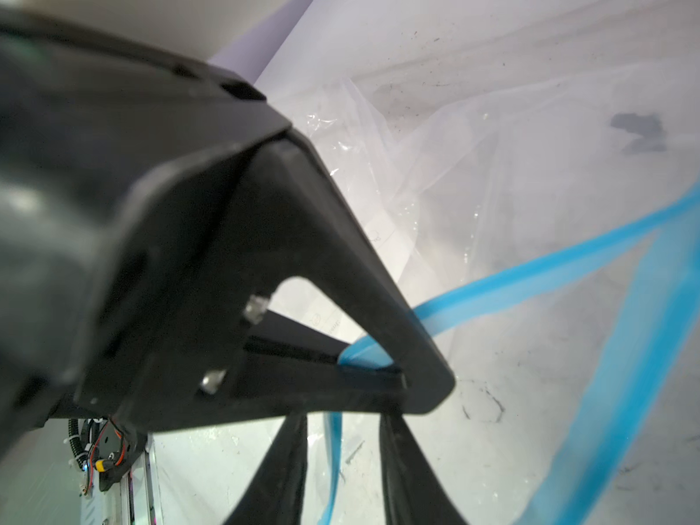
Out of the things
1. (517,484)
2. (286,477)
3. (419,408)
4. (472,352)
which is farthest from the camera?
(472,352)

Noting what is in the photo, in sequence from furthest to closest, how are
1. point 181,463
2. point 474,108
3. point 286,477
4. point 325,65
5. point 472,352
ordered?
point 325,65, point 181,463, point 474,108, point 472,352, point 286,477

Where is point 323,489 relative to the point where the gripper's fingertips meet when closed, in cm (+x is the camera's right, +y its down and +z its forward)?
(-1.3, 8.9, 9.7)

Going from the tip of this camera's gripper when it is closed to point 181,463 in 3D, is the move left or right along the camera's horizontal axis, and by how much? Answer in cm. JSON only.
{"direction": "left", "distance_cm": 15.1}

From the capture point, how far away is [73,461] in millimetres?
368

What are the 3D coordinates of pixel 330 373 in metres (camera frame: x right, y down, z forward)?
(-0.006, 0.029, 0.083)

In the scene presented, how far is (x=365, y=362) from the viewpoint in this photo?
86 mm

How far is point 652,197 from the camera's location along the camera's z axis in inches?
6.20

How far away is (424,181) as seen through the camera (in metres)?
0.24

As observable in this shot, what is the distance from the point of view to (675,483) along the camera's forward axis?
4.84 inches

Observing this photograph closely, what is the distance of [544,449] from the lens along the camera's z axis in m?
0.15

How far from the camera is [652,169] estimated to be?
16.1 centimetres

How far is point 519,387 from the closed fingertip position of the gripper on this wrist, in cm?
11.3

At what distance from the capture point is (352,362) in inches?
3.41

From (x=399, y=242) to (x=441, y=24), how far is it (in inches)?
8.97

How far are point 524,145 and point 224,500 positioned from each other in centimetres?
33.0

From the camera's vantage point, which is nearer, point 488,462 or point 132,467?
point 488,462

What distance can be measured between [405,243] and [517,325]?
9.0 centimetres

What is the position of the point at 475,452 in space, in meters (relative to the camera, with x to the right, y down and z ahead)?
(0.065, 0.093, 0.159)

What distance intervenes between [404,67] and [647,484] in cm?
33.1

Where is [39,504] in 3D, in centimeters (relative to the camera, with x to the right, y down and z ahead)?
(-40.8, 29.7, 37.9)

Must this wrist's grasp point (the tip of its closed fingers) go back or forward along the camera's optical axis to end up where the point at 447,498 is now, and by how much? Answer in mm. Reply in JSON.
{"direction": "back", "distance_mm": 33}

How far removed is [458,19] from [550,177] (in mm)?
197

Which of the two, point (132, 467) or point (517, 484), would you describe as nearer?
point (517, 484)

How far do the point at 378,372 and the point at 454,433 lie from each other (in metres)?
0.11

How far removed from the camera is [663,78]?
17.4cm
